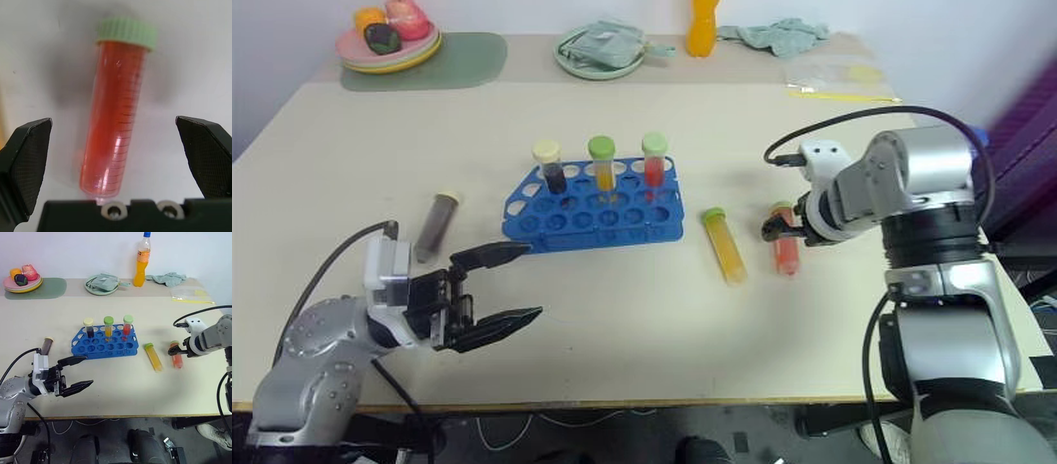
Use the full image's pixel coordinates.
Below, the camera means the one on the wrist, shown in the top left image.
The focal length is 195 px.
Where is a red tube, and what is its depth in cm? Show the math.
Position in the image: (114, 112)
Edge pixels: (103, 198), (129, 18)
Span in pixels = √((129 - 103)² + (198 - 18)²) = 182 px
Physical span ≈ 10.6 cm
Distance = focal length · physical span / span in pixels = 195 · 10.6 / 182 = 11.4 cm
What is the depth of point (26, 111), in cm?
13.1
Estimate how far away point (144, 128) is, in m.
0.13
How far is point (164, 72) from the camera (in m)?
0.12
